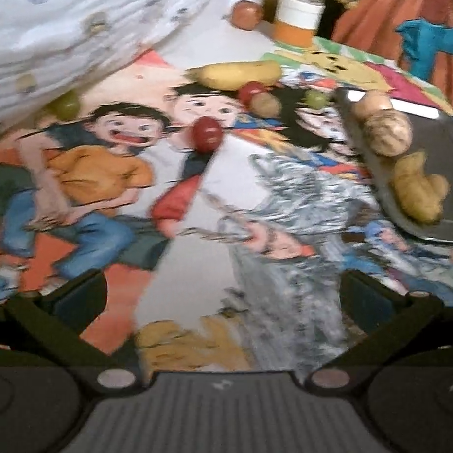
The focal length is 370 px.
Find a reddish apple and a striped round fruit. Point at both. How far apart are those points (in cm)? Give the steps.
Reddish apple: pixel (247, 15), depth ≈ 65.2 cm
Striped round fruit: pixel (388, 133), depth ≈ 34.9 cm
Offset across the image ≈ 30.0 cm
Depth offset = 65.2 − 34.9 = 30.3 cm
Total distance = √(offset across the image² + depth offset²) = √(30.0² + 30.3²) = 42.6 cm
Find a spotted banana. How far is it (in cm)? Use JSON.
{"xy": [236, 76], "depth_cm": 40.4}
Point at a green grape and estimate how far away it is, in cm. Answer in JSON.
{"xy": [315, 97], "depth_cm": 42.0}
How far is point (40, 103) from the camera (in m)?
0.237
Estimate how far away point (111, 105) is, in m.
0.332
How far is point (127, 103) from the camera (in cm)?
34.2
